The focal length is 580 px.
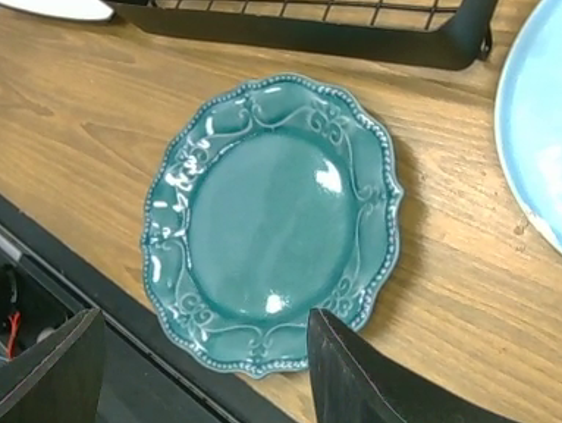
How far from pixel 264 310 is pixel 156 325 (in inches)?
4.24

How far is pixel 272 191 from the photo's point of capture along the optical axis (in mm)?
403

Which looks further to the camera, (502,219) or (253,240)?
(253,240)

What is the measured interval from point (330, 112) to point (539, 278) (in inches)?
6.19

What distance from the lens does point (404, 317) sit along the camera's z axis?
1.137 ft

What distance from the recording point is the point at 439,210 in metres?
0.35

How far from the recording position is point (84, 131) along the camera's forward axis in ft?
1.75

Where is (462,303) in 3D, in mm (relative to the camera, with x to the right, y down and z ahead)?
(102, 52, 332)

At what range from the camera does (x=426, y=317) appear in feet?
1.12

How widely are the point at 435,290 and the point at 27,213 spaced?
1.331 ft

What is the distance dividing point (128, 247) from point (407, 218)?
235 mm

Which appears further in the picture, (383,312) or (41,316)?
(41,316)

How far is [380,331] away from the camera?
352 mm

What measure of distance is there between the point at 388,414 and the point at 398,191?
0.888 ft

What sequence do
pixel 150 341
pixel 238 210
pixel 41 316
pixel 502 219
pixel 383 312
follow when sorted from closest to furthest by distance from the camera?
pixel 502 219
pixel 383 312
pixel 238 210
pixel 150 341
pixel 41 316

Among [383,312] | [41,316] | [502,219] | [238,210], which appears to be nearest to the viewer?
[502,219]

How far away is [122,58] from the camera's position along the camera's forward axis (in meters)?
0.53

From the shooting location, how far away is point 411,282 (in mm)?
349

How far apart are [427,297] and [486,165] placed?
3.25 inches

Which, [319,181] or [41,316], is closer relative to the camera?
[319,181]

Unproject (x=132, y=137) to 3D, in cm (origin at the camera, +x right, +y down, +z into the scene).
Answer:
(-12.9, -6.5, 49.8)

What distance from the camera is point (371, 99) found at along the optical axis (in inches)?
15.31

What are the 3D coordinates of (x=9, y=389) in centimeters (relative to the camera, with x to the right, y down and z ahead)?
(-4.4, 2.9, 8.7)
